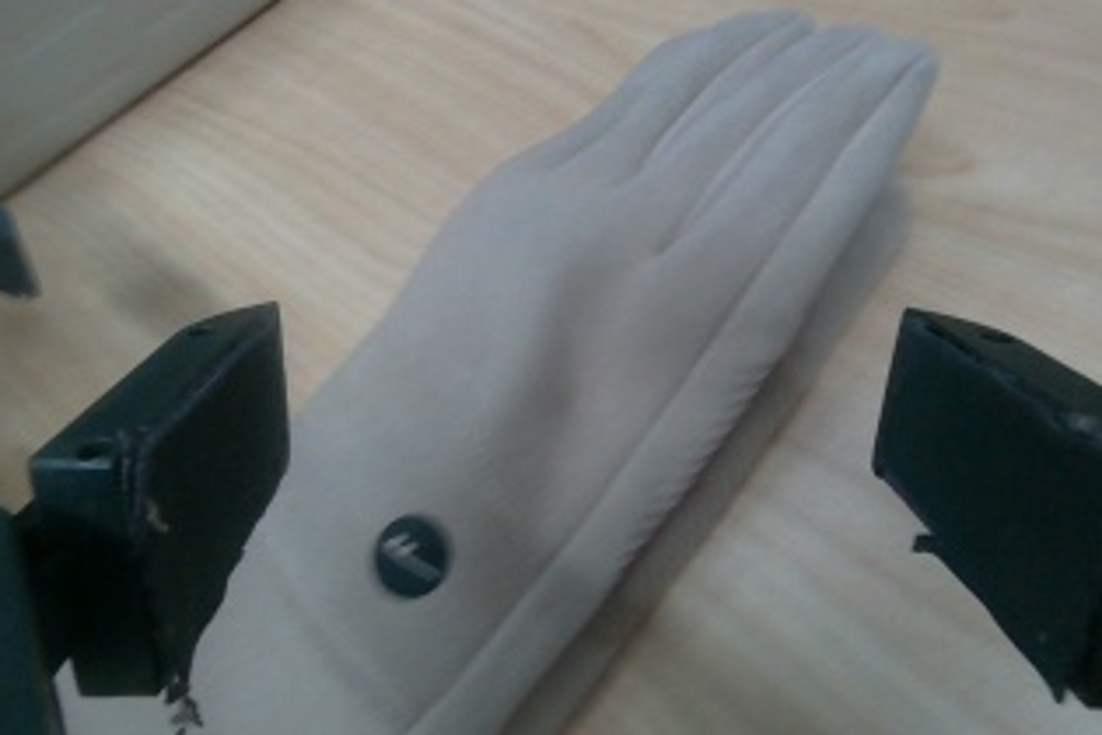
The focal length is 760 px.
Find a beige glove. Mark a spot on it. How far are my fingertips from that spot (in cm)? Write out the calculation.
Where the fingertips would meet: pixel (566, 358), depth ≈ 11.2 cm
Beige glove: pixel (537, 400), depth ≈ 15.7 cm
Forward = object depth - fingertip depth = 15.7 - 11.2 = 4.5 cm
Right of the fingertips ≈ -0.2 cm
Down from the fingertips ≈ 1.1 cm
Total distance = √(forward² + right² + down²) = √(4.5² + (-0.2)² + 1.1²) = 4.6 cm
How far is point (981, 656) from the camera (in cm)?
13.6
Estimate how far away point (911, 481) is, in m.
0.09
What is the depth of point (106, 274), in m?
0.25
